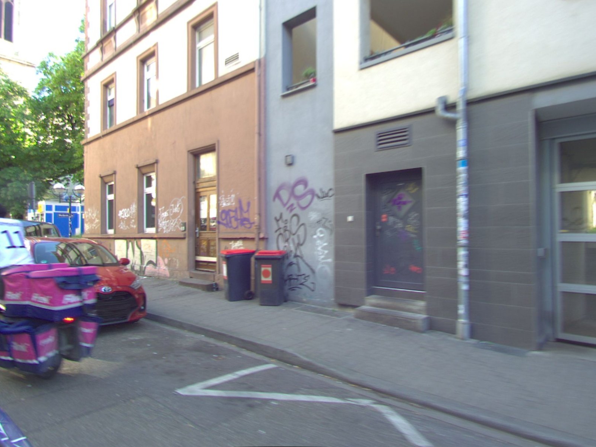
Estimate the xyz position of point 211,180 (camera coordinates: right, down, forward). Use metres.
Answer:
(-2.27, -1.11, 9.66)

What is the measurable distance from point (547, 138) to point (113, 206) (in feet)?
45.5

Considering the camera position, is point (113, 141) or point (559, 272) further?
point (113, 141)

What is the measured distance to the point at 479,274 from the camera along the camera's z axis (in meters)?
5.35

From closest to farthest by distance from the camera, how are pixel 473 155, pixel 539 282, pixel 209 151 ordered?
pixel 539 282 → pixel 473 155 → pixel 209 151

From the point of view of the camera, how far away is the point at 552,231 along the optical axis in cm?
549

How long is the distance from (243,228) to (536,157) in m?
5.73

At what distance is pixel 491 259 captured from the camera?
5260 millimetres

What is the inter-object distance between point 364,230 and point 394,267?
80 centimetres

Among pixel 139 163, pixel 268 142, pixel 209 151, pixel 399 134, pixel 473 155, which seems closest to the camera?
pixel 473 155

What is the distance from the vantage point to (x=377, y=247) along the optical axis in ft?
21.8

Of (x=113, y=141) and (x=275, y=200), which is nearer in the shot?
(x=275, y=200)

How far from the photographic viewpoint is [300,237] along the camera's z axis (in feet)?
24.8

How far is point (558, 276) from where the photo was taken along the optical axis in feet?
17.7

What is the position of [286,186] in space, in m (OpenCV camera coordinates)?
(-0.25, -0.75, 7.82)

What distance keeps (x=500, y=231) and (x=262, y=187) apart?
470 cm

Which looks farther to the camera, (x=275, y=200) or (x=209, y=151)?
(x=209, y=151)

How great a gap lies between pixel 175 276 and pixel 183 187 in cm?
246

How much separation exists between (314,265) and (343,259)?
0.76 metres

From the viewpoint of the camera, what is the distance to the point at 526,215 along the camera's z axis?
16.4 ft

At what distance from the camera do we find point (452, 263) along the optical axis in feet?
18.3

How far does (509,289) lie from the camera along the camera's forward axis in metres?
5.08

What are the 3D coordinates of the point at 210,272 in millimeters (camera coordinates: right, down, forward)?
(-2330, 1255, 9747)
